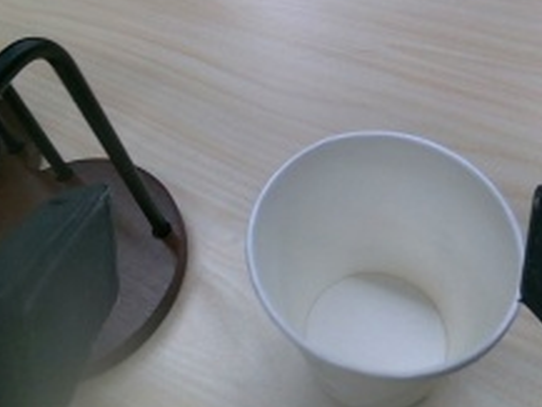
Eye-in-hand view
- What's the length of the vector from the spot at pixel (x=485, y=405) to the single white paper cup near (x=385, y=265)? Measure in cm.
- 6.0 centimeters
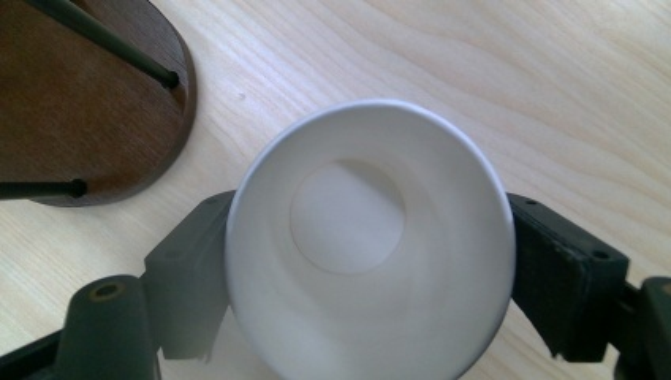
- What's the length of the vector from the spot at pixel (x=584, y=40) to the single paper cup near (x=372, y=254)? Measure in cm.
- 14.3 centimeters
